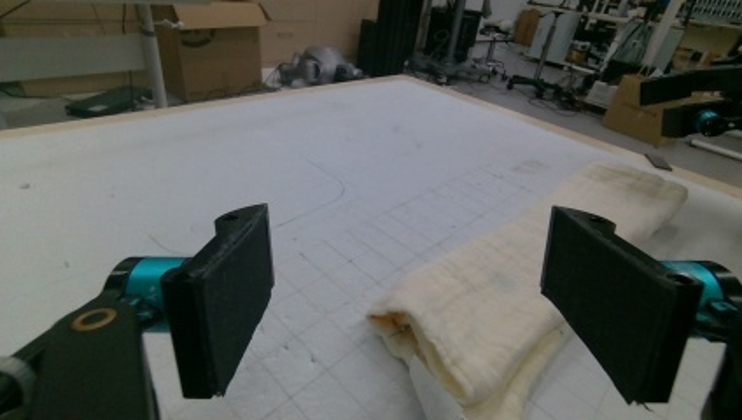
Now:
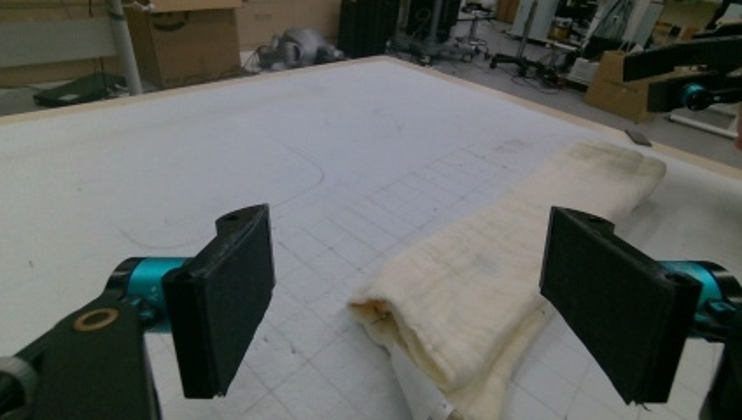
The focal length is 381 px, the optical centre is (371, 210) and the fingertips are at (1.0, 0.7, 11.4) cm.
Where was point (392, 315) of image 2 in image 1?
[411, 328]
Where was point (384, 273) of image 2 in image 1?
[403, 286]
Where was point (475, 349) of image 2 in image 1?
[492, 365]
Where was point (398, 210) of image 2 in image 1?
[416, 226]
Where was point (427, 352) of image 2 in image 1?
[446, 366]
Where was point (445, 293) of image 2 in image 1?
[463, 308]
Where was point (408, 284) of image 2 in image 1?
[427, 298]
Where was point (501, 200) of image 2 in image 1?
[519, 219]
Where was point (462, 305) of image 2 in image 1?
[480, 321]
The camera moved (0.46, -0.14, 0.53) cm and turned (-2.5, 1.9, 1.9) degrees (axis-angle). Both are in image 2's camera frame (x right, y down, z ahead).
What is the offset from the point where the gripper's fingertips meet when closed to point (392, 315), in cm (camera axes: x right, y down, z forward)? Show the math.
Match in image 1: (411, 328)
Lens distortion: small
With the camera's turn undone = (411, 328) rotated by (2.5, -1.9, -1.9) degrees = (401, 309)
Parallax in x = 401 − 392 = 9 px, too small to triangulate
Estimated depth ≈ 17.4 cm
Right of the camera = (x − centre x) × depth ÷ focal length = (392 − 371) × 17.4 ÷ 381 = 1.0 cm
Down from the camera = (y − centre y) × depth ÷ focal length = (315 − 210) × 17.4 ÷ 381 = 4.8 cm
From the fingertips = (right, down, depth) − fingertips = (1.0, 4.8, 17.4) − (1.0, 0.7, 11.4) = (0.0, 4.1, 6.0) cm
Is that point where the fingertips would close? no
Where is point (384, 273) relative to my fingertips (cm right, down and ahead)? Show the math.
Match in image 1: (403, 286)
Lens distortion: small
With the camera's turn undone = (403, 286) rotated by (2.5, -1.9, -1.9) degrees = (392, 268)
Parallax in x = 392 − 384 = 8 px, too small to triangulate
Estimated depth ≈ 18.9 cm
Right of the camera = (x − centre x) × depth ÷ focal length = (384 − 371) × 18.9 ÷ 381 = 0.6 cm
Down from the camera = (y − centre y) × depth ÷ focal length = (273 − 210) × 18.9 ÷ 381 = 3.1 cm
From the fingertips = (right, down, depth) − fingertips = (0.6, 3.1, 18.9) − (1.0, 0.7, 11.4) = (-0.4, 2.4, 7.5) cm
Is that point where the fingertips would close? no
